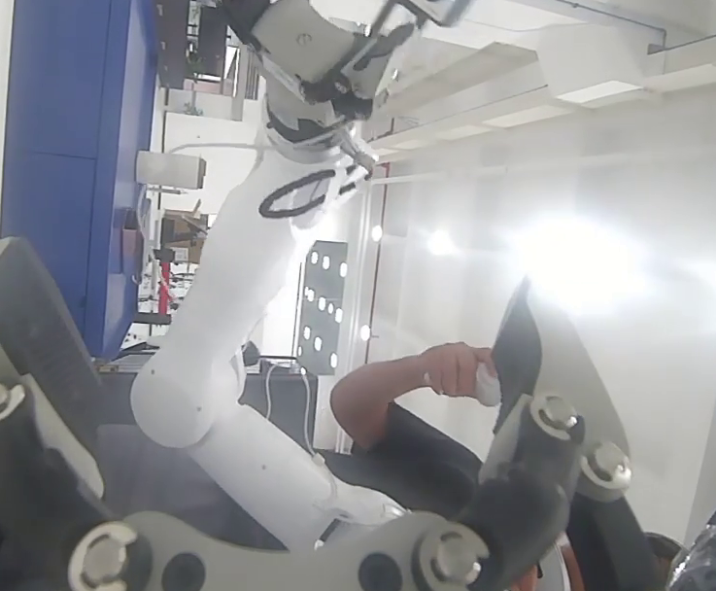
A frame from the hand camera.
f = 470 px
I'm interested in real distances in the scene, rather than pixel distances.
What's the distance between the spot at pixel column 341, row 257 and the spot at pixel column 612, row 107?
4.41 m
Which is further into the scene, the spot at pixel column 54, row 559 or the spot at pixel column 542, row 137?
the spot at pixel column 542, row 137
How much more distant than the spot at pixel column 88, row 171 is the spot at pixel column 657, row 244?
4.20 m
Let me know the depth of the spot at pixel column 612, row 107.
5.18 m
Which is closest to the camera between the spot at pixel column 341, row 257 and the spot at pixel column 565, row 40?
the spot at pixel column 565, row 40
